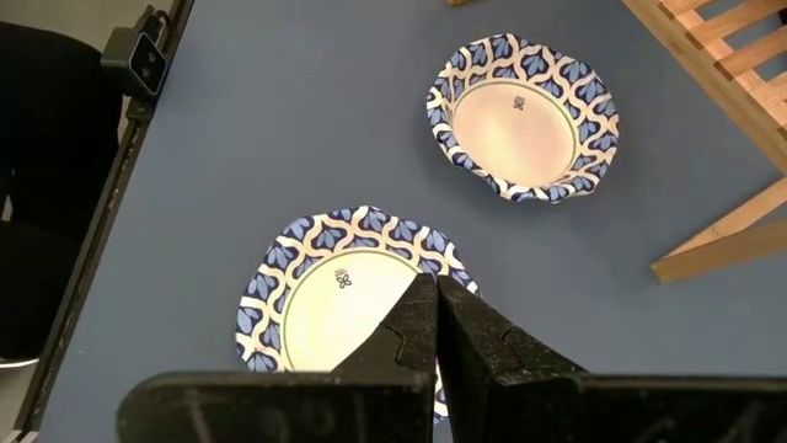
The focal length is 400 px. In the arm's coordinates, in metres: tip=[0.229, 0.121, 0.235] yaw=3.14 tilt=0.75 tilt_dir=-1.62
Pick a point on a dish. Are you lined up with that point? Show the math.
Dish: at (523, 112)
Going straight down, the gripper lands at: (401, 351)
Gap right in the image ≈ 0.120 m
Gap up in the image ≈ 0.225 m
Image right, in the arm's axes = (cos(yaw), sin(yaw)) = (cos(3.14), sin(3.14)) = (-1.000, 0.002)
Image up, in the arm's axes = (-sin(yaw), cos(yaw)) = (-0.002, -1.000)
Move = gap right * image right + gap up * image up = 0.120 * (-1.000, 0.002) + 0.225 * (-0.002, -1.000) = (-0.120, -0.225) m
Goal = tip + move = (0.229, 0.121) + (-0.120, -0.225) = (0.109, -0.104) m
Length of the move = sqrt((-0.120)^2 + (-0.225)^2) = 0.255 m
Lined up (within 0.02 m)? 0.255 >= 0.02, so no
